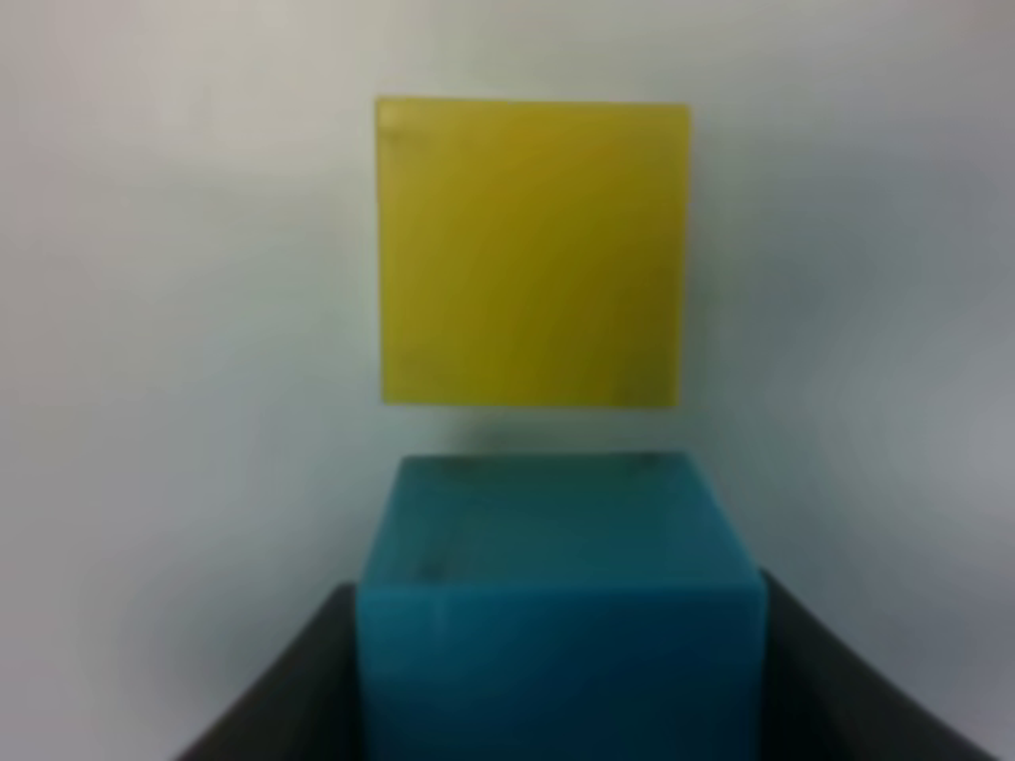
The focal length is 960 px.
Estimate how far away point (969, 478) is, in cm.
17.8
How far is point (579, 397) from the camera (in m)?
0.130
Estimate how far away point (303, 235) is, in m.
0.158
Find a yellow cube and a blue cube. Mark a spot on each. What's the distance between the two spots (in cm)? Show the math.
Yellow cube: pixel (532, 251), depth ≈ 12.5 cm
Blue cube: pixel (555, 611), depth ≈ 10.8 cm
Gap in the image plane ≈ 4.3 cm
Depth gap = 12.5 − 10.8 = 1.7 cm
Total distance = √(gap in the image plane² + depth gap²) = √(4.3² + 1.7²) = 4.6 cm
